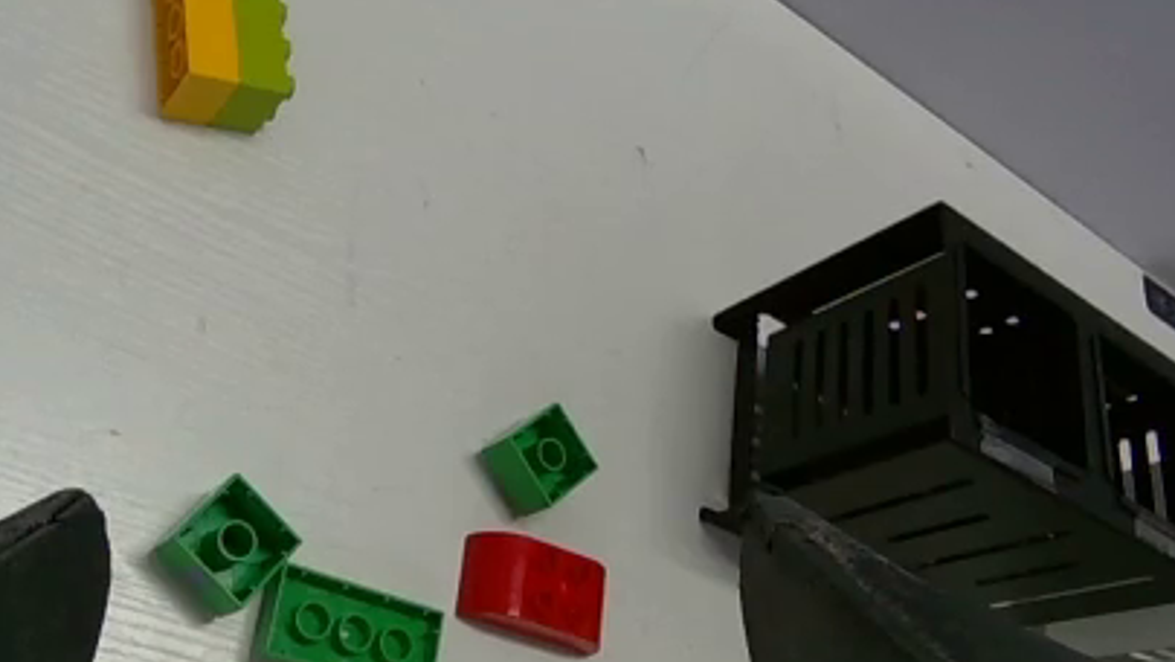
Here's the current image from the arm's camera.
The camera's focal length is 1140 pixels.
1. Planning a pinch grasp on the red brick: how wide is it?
roughly 3.5 centimeters
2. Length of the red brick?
Best guess, 5.7 centimeters.
